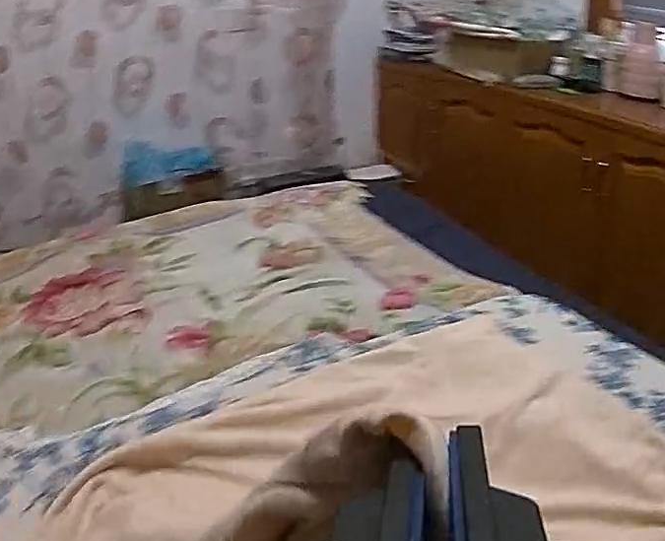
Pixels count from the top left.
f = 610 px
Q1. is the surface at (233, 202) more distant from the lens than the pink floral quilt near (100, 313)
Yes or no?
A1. Yes

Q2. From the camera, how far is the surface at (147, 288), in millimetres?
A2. I'd say 1183 mm.

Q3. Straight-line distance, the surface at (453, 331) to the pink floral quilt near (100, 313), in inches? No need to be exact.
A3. Looks like 33 in.

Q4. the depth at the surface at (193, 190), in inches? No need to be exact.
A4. About 75 in from the camera.

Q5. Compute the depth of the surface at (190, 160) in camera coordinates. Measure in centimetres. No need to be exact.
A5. Roughly 203 cm from the viewpoint.

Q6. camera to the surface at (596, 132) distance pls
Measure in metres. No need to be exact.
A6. That's 1.46 m.

